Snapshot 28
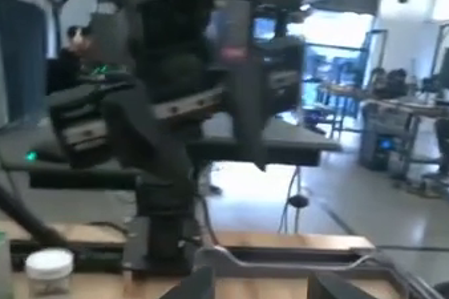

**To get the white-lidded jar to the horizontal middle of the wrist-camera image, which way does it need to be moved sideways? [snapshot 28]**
right

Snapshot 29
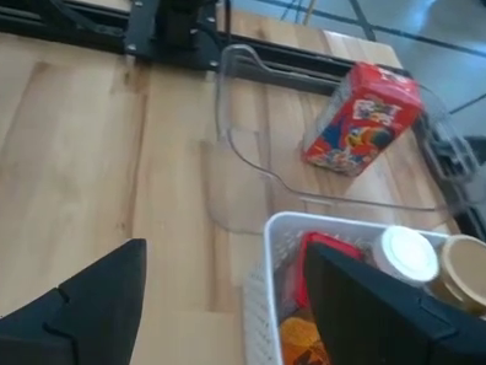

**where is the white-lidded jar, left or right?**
right

